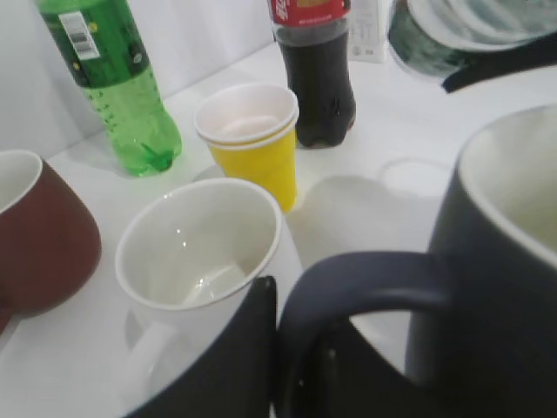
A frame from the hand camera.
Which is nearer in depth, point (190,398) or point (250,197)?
point (190,398)
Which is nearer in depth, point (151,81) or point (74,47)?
point (74,47)
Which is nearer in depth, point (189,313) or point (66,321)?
point (189,313)
